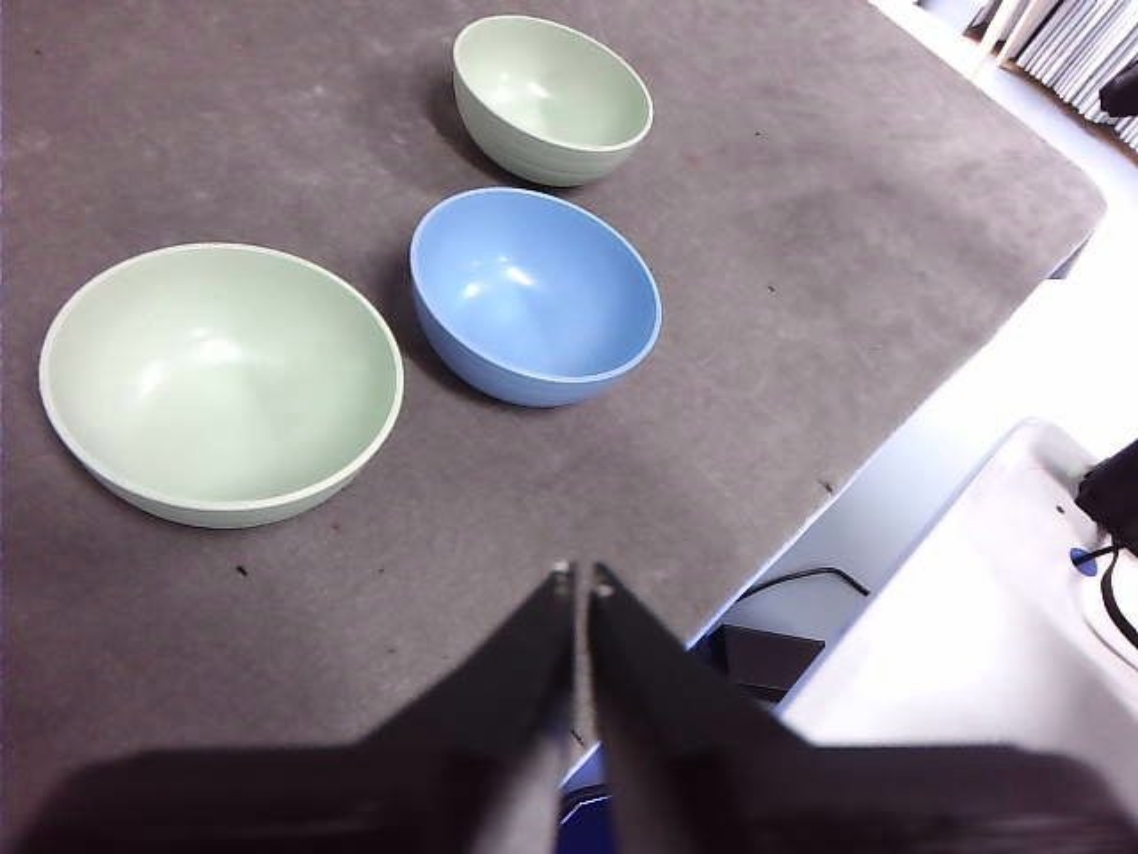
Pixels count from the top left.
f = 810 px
I want to know how far the top bowl located at 552,102 is from the blue bowl located at 536,298.
A) 19.7 centimetres B) 40.0 centimetres C) 166.1 centimetres D) 81.5 centimetres

A)

How wide does the top bowl located at 552,102 measure?
A) 25.9 centimetres B) 13.6 centimetres C) 3.8 centimetres D) 7.1 centimetres

B)

For the blue bowl located at 536,298 and the top bowl located at 552,102, whose distance to the camera is larger?
A) the blue bowl B) the top bowl

B)

